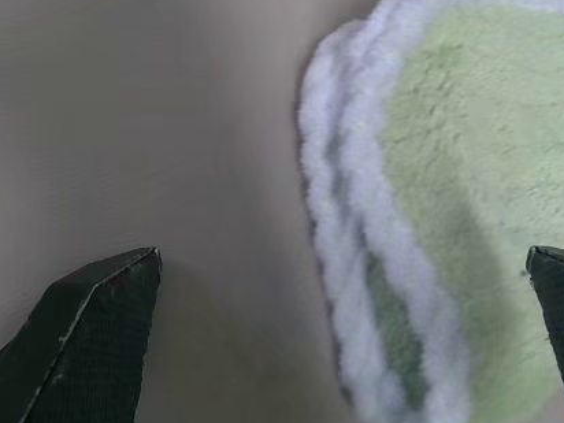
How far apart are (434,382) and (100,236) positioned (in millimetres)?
70

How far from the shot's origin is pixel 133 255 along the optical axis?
0.304 ft

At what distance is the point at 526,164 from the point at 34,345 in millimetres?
107

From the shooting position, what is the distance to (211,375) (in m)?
0.099

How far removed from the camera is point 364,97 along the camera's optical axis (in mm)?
113

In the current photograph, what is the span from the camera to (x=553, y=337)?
93 mm

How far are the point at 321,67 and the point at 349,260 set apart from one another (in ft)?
0.141

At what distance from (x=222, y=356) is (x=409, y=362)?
0.124 feet

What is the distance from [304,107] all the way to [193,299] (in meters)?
0.047

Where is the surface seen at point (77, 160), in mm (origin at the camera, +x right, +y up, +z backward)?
(-36, 9, -96)

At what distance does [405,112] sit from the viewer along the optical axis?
11.3 cm

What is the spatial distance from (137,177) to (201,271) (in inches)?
0.84

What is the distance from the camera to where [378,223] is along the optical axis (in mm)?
109

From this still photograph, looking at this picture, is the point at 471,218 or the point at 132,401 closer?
the point at 132,401

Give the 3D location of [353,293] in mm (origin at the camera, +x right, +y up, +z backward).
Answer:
(15, -17, -111)

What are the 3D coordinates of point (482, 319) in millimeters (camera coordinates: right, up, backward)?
(41, -22, -108)

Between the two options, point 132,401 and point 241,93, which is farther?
point 241,93

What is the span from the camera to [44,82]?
96mm

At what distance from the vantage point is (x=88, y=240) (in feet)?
0.310

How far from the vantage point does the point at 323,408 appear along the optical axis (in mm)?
107

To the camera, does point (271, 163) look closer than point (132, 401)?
No
